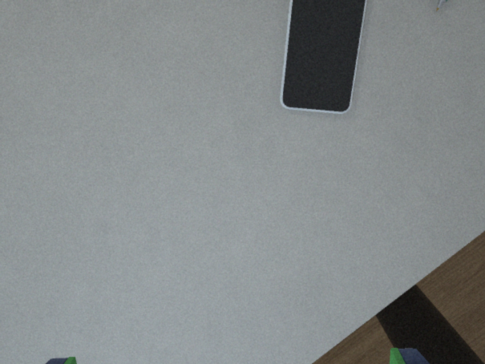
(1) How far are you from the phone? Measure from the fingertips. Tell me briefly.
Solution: I'd put it at 312 mm.
